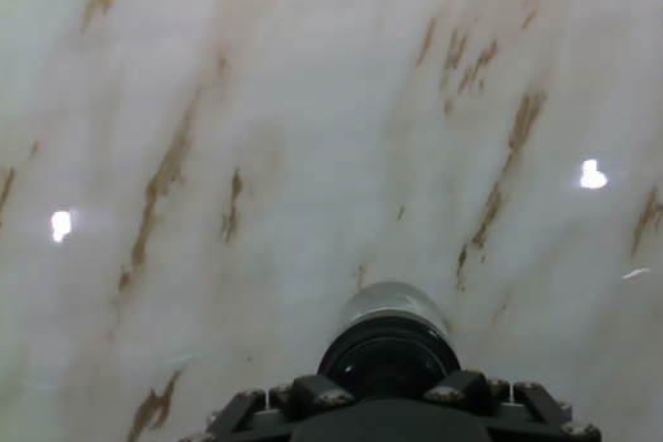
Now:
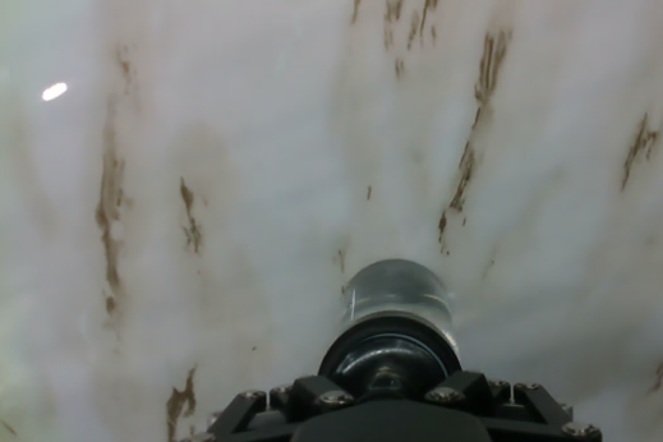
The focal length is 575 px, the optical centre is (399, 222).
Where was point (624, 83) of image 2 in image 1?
[636, 157]
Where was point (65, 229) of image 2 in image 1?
[114, 195]
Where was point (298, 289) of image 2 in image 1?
[311, 300]
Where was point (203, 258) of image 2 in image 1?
[231, 249]
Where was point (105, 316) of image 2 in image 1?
[115, 293]
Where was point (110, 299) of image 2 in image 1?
[126, 275]
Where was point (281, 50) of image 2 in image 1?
[354, 75]
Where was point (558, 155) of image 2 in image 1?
[576, 210]
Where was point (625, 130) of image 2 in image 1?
[636, 199]
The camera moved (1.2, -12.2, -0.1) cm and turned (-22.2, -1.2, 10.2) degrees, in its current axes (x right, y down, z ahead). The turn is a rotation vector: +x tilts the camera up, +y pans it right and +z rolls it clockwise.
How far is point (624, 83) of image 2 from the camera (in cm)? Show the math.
Match in image 1: (636, 157)
Lens distortion: small
With the camera's turn undone = (636, 157) rotated by (22.2, 1.2, -10.2) degrees = (647, -145)
Shift in y = -145 - 83 = -228 px
Pixels from centre = -145 - 222 = -367 px
Depth = (focal length * move down - pixels from centre * move ahead) / shift = (575 * (-12.2) - (-367) * (-0.1)) / (-228) = (-7015 - 36.7) / (-228) = -7051.7 / (-228) = 30.9 cm
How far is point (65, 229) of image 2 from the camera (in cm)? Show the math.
Match in image 1: (114, 195)
Lens distortion: small
With the camera's turn undone = (114, 195) rotated by (22.2, 1.2, -10.2) degrees = (86, 15)
Shift in y = 15 - 229 = -214 px
Pixels from centre = 15 - 222 = -207 px
Depth = (focal length * move down - pixels from centre * move ahead) / shift = (575 * (-12.2) - (-207) * (-0.1)) / (-214) = (-7015 - 20.7) / (-214) = -7035.7 / (-214) = 32.9 cm
